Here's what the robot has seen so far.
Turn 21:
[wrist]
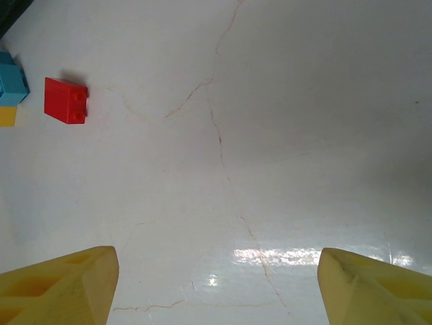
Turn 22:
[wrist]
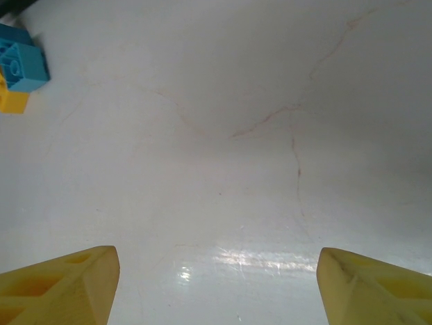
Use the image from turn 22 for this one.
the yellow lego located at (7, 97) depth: 10 inches.
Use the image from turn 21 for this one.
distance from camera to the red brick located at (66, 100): 9 inches.
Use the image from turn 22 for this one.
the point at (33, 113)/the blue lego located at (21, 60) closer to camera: The blue lego located at (21, 60).
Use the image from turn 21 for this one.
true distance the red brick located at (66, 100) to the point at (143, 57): 3 inches.
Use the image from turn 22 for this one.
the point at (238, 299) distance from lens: 7 inches.
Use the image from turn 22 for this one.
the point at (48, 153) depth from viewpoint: 10 inches.
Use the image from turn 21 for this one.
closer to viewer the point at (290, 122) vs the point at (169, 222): The point at (290, 122).
